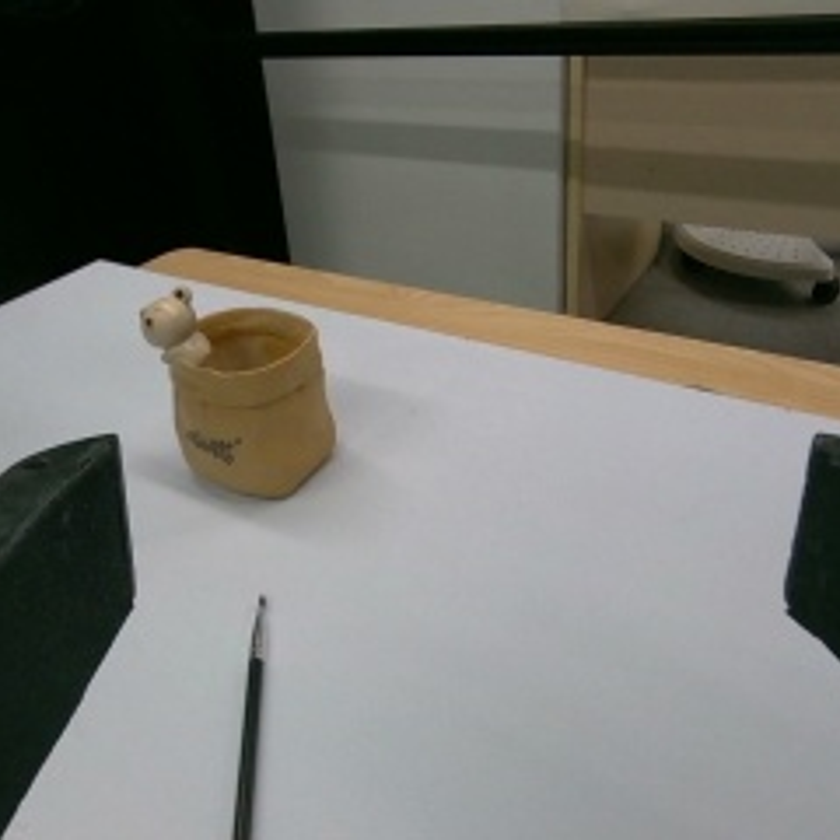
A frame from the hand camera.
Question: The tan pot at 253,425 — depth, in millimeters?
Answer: 368mm.

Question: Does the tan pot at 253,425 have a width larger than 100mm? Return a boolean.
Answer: False

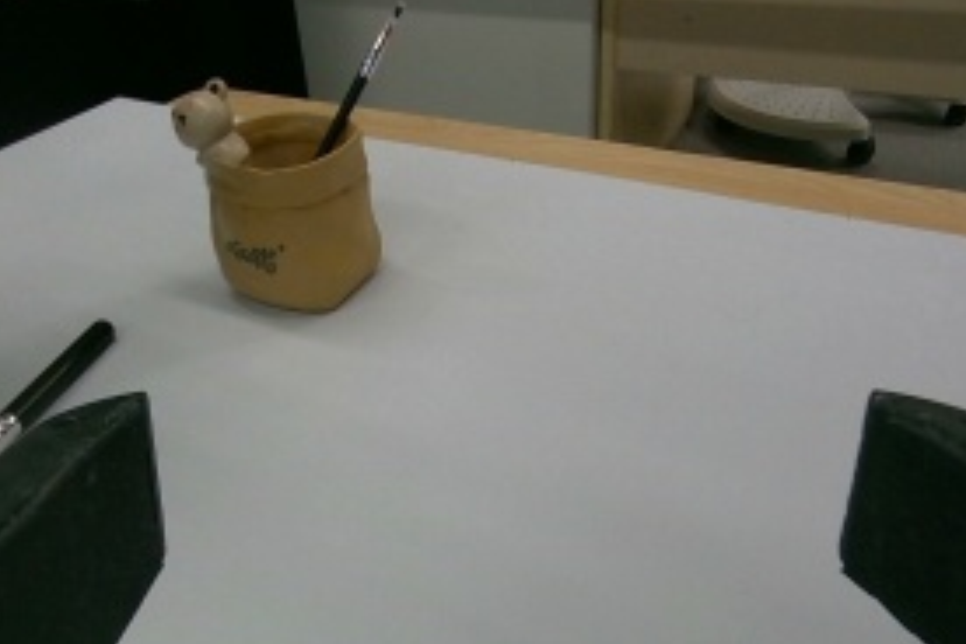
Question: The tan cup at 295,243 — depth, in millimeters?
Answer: 353mm.

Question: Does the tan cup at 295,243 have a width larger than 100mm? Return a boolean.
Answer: False

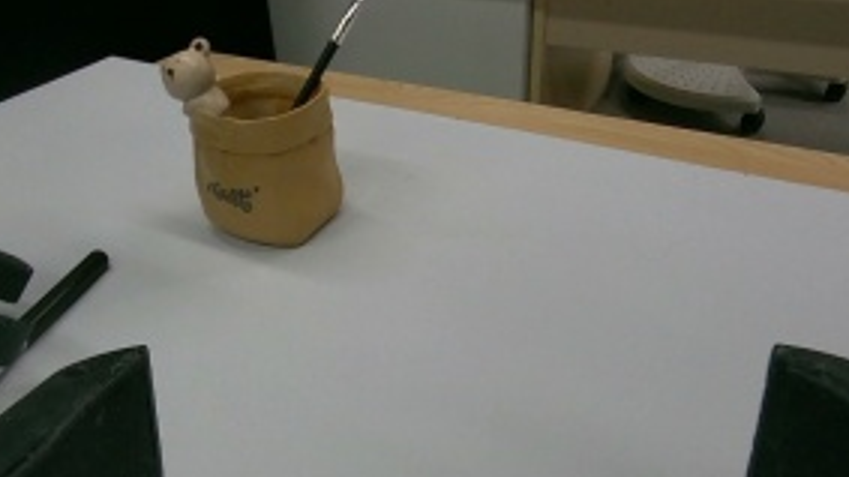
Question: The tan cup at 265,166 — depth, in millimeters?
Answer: 339mm.

